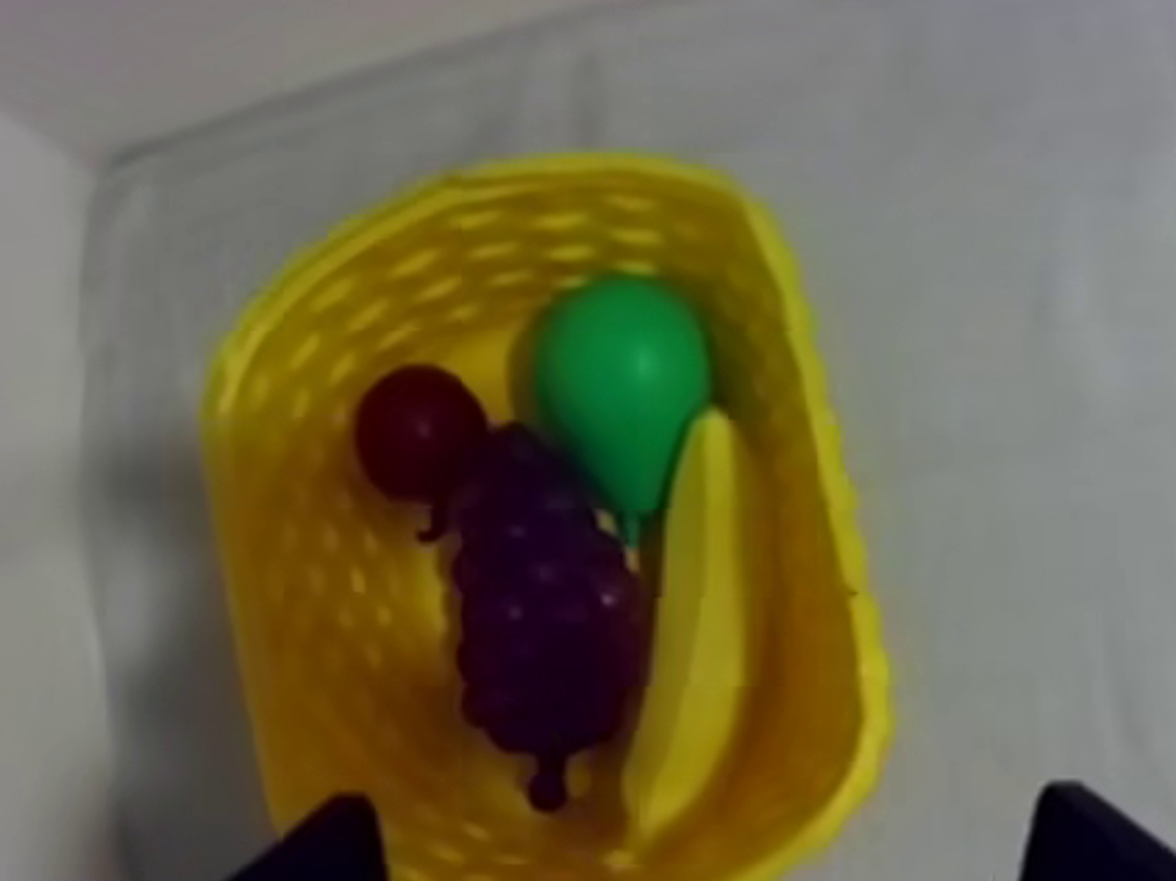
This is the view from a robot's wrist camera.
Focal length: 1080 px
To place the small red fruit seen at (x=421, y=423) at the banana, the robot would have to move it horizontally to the right in the image.
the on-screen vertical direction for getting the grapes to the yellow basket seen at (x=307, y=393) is up
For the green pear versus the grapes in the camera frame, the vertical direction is up.
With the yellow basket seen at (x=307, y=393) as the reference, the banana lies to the right in the picture.
